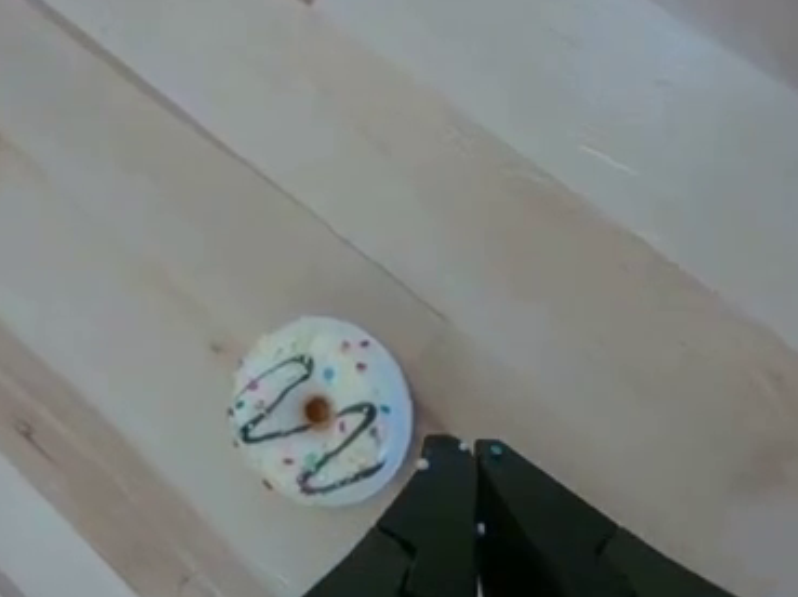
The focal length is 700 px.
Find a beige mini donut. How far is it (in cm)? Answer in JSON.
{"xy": [323, 403], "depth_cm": 17.6}
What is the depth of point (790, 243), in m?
0.153
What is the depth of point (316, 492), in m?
0.179
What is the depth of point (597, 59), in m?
0.163
